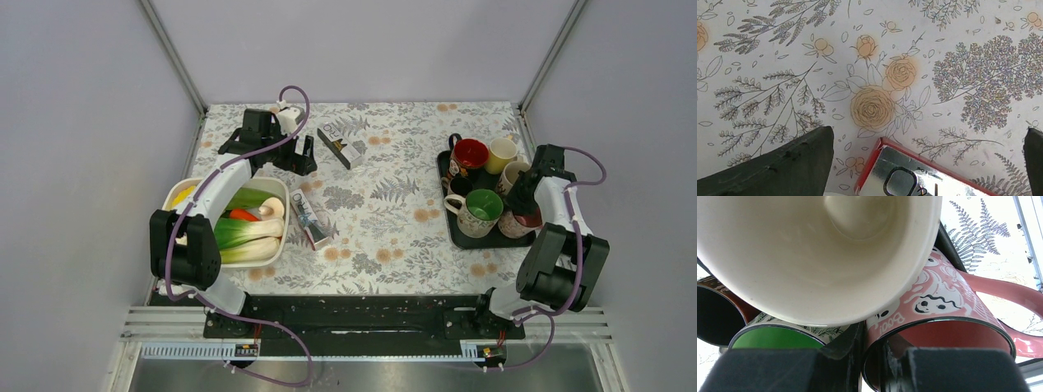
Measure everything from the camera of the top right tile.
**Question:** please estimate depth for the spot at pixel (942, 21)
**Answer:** 0.297 m

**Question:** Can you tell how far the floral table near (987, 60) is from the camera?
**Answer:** 0.298 m

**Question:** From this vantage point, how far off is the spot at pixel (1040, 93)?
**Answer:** 0.299 m

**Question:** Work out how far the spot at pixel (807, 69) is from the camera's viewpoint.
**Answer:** 0.298 m

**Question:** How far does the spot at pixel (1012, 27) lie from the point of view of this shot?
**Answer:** 0.297 m

